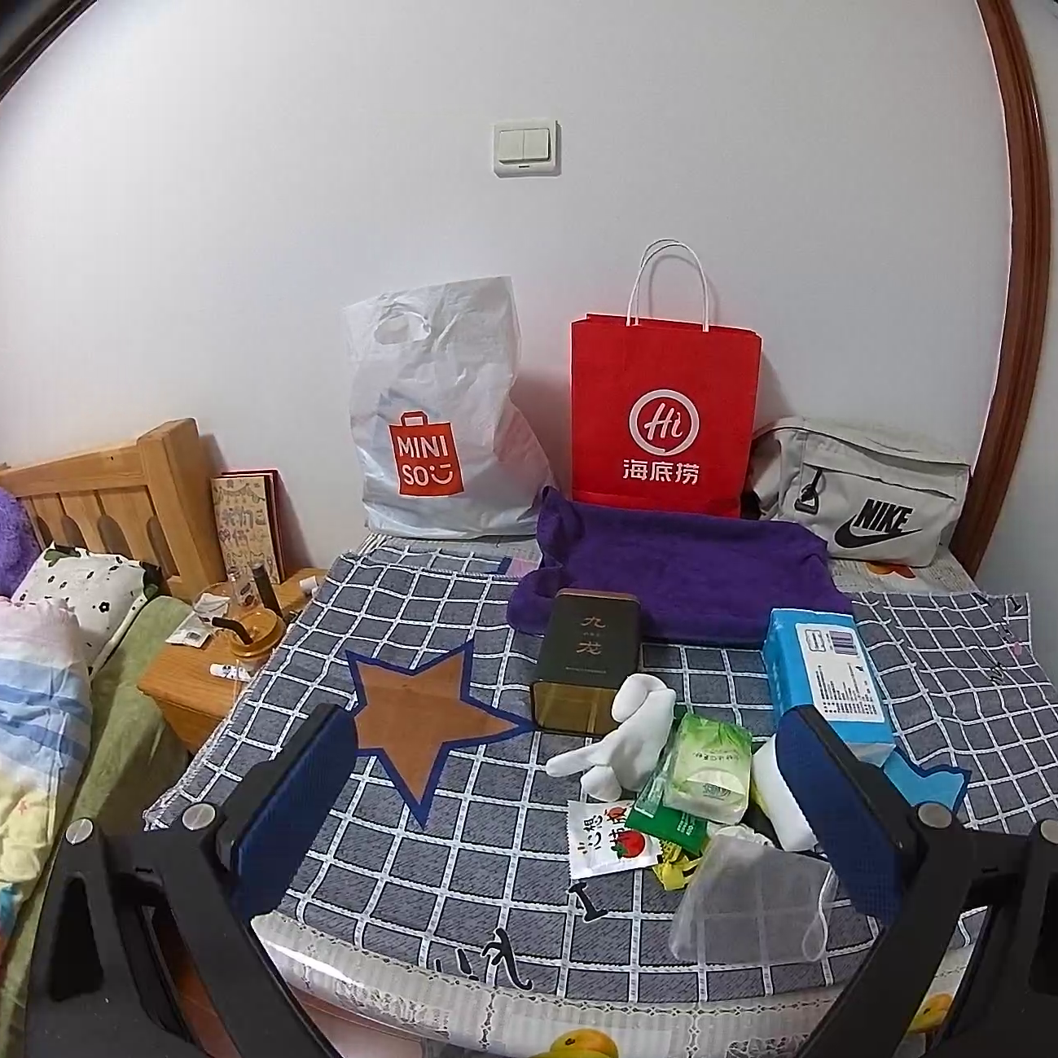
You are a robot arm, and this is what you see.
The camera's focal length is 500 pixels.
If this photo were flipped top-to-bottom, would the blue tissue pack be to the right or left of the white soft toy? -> Right
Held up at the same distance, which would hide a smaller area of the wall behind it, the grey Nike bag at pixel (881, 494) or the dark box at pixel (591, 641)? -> The dark box
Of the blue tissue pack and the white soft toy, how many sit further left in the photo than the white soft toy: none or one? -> None
